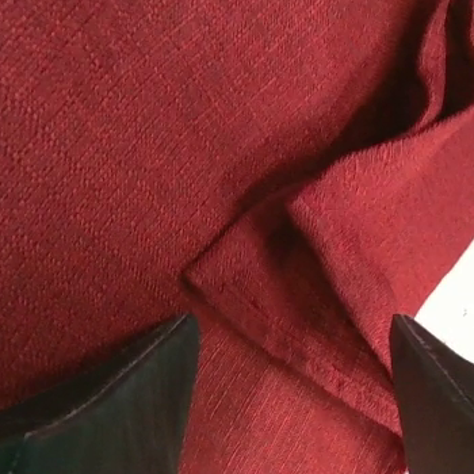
> How far away from the fingertips is the cloth @ column 138, row 126?
a: 6.6 cm
b: 13.7 cm
a: 6.6 cm
